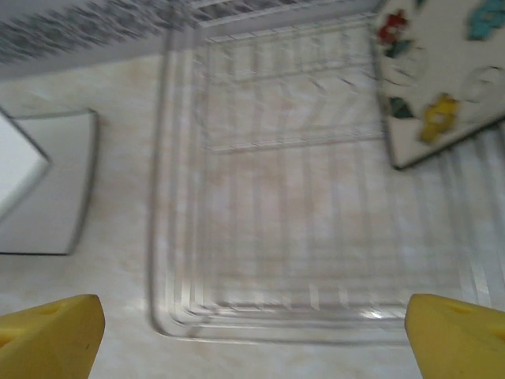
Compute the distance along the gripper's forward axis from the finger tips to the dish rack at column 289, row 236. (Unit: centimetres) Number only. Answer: 24.6
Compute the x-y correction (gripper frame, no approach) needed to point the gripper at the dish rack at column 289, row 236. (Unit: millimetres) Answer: right: 46 and down: 138
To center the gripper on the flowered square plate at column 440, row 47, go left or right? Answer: right
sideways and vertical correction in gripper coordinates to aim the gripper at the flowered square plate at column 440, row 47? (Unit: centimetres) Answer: right: 18.0 and up: 7.0
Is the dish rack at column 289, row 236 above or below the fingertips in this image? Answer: Above.
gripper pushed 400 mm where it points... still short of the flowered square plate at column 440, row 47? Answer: No.
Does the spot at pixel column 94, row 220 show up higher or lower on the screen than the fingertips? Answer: Higher.
